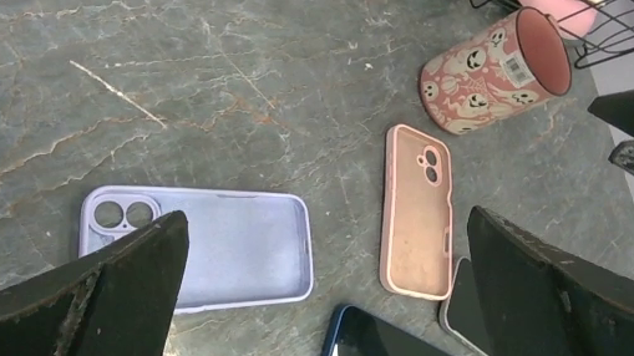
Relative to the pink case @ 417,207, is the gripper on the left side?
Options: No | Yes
Yes
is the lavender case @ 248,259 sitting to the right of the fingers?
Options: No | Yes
No
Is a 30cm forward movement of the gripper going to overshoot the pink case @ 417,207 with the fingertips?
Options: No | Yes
Yes
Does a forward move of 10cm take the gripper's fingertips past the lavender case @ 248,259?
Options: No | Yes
Yes
